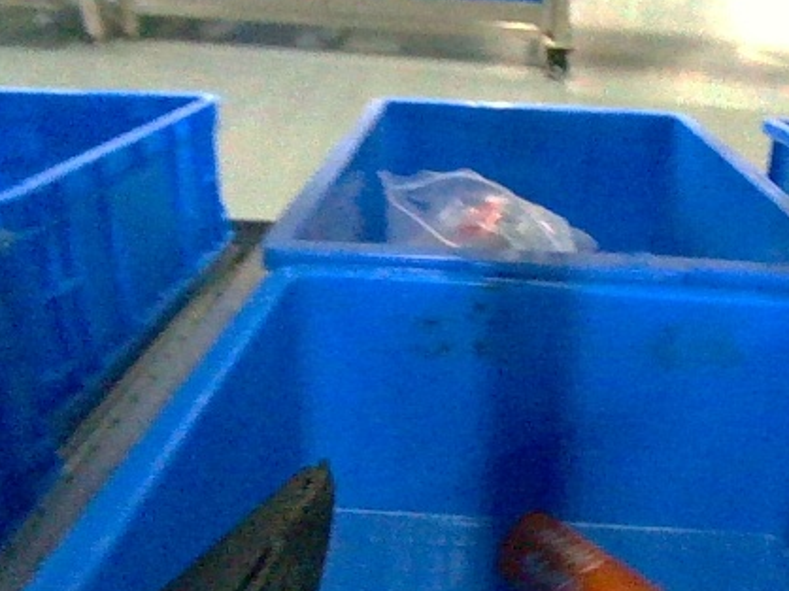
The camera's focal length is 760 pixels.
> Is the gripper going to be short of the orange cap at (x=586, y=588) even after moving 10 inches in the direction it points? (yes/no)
no
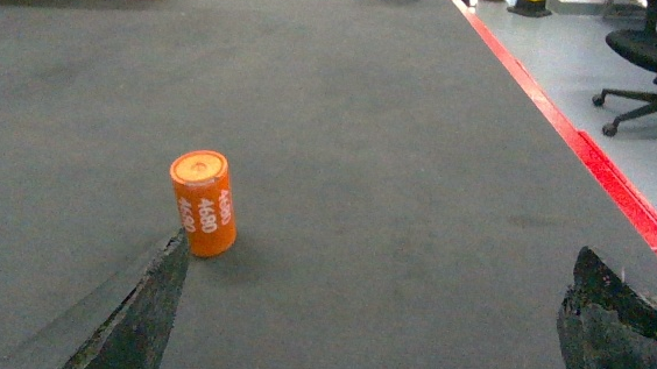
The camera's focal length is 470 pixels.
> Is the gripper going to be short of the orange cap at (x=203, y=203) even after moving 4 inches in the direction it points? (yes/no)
yes
